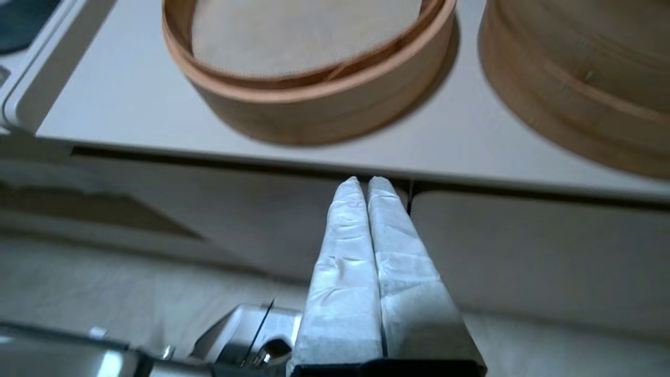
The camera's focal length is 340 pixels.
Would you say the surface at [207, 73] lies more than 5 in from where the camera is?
yes

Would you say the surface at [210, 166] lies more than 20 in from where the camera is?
no

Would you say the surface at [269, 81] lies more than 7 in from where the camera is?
yes

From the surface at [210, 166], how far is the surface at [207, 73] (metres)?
The vector from the surface at [210, 166] to the surface at [207, 73] has a length of 0.097 m.

